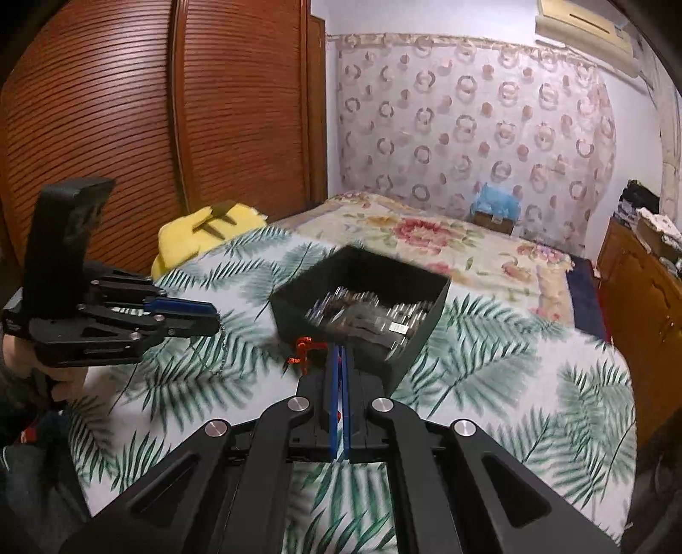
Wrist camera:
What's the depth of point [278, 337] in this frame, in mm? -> The camera is 264 mm from point [278, 337].
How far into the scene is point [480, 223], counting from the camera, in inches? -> Estimated at 63.4 in.
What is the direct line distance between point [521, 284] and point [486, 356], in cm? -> The distance is about 78.7 cm.
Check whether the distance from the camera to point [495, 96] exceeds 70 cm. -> Yes.
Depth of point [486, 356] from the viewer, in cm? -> Looks like 22.9 cm.
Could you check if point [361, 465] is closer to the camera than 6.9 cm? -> No.
